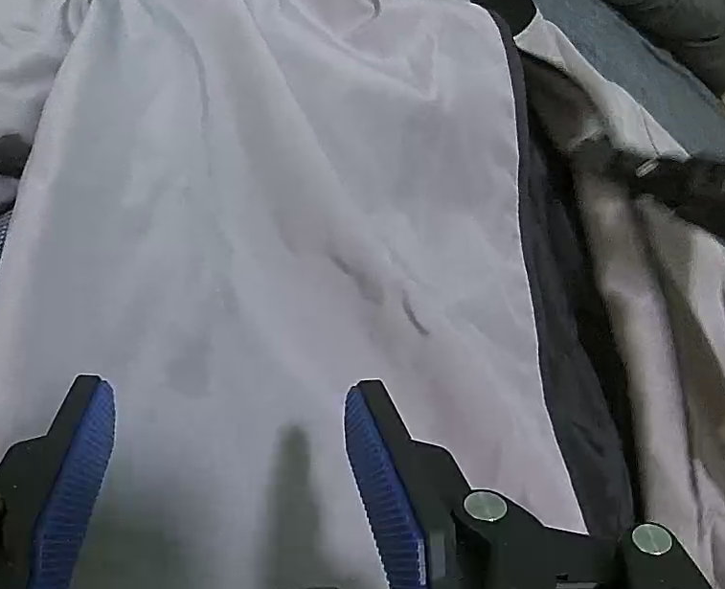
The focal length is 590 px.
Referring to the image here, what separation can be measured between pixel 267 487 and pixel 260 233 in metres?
0.073

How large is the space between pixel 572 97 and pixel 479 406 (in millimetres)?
182

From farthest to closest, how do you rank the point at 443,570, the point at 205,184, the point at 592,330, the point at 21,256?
the point at 592,330, the point at 205,184, the point at 21,256, the point at 443,570

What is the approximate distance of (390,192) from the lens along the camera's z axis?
0.702 ft

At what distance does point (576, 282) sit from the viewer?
0.274 m

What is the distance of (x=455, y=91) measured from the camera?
0.249 meters

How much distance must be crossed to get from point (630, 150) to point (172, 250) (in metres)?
0.231

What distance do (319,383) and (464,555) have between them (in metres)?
0.090

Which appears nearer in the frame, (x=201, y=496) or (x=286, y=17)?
(x=201, y=496)

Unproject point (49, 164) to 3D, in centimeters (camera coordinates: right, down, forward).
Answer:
(-7.2, -3.0, 12.1)

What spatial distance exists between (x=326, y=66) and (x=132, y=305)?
4.93 inches

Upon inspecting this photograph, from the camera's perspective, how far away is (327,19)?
9.18 inches

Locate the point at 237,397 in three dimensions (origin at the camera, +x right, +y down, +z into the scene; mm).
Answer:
(-31, 27, 147)

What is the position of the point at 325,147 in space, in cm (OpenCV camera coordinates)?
(-1.2, -5.0, 19.8)

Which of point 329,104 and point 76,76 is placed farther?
point 329,104

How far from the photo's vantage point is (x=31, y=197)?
0.117 metres

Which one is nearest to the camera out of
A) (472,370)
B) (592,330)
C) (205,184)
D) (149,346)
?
(149,346)

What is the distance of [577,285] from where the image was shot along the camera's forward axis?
0.274 meters

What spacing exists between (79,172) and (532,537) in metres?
0.124

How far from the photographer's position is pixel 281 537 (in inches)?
5.46

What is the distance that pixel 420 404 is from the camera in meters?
0.186

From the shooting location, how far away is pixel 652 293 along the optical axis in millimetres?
262

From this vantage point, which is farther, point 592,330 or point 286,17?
point 592,330
